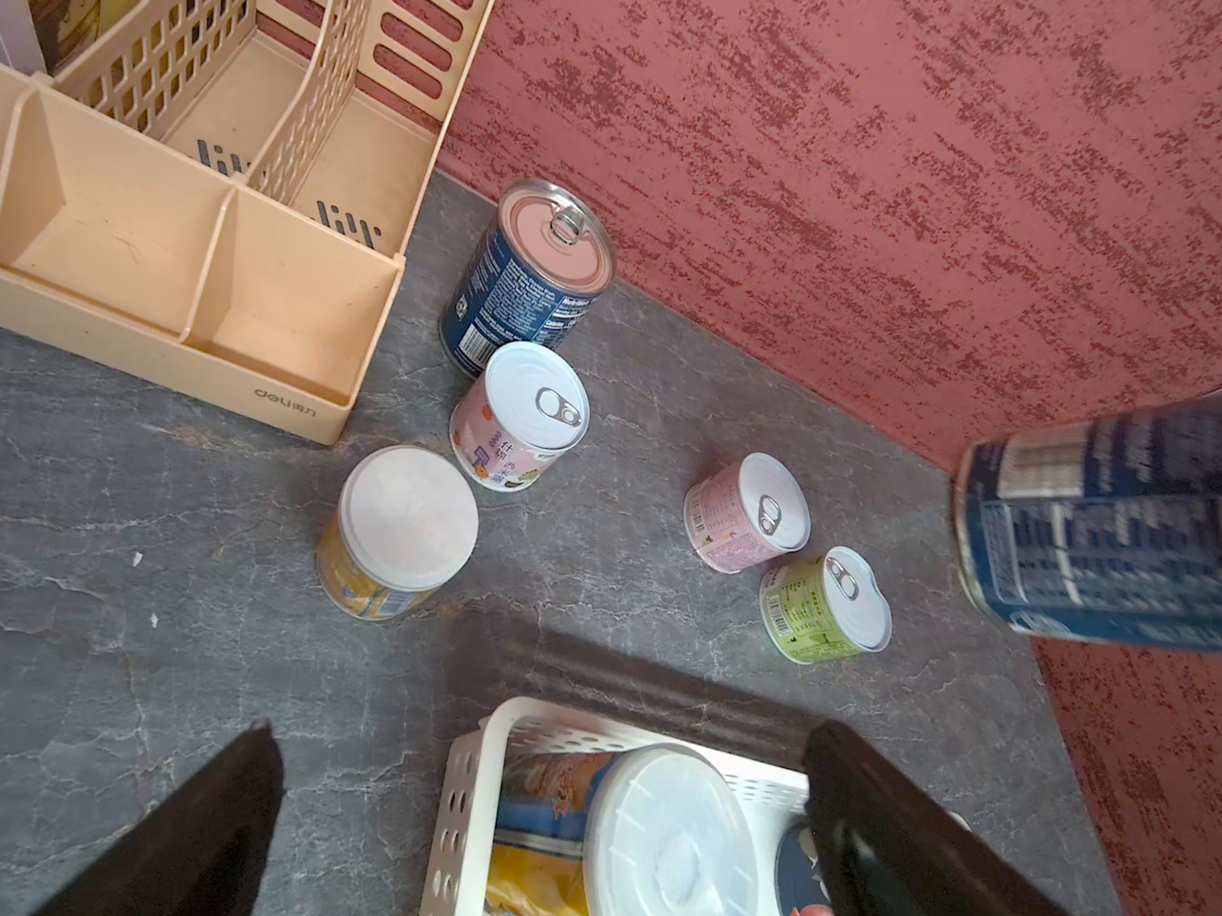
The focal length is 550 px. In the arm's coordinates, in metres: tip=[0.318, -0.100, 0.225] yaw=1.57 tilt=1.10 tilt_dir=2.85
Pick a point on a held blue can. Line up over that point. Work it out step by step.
Held blue can: at (1134, 533)
Where the gripper would land: (313, 783)
Offset right in the picture: about 0.203 m
Offset up in the picture: about 0.064 m
Picture right, in the arm's axes = (cos(yaw), sin(yaw)) = (cos(1.57), sin(1.57)) = (0.001, 1.000)
Picture up, in the arm's axes = (-sin(yaw), cos(yaw)) = (-1.000, 0.001)
Move = offset right * picture right + offset up * picture up = 0.203 * (0.001, 1.000) + 0.064 * (-1.000, 0.001) = (-0.064, 0.203) m
Goal = tip + move = (0.318, -0.100) + (-0.064, 0.203) = (0.254, 0.103) m
Length of the move = sqrt((-0.064)^2 + 0.203^2) = 0.213 m
Lined up already (within 0.02 m)? 0.213 >= 0.02, so no
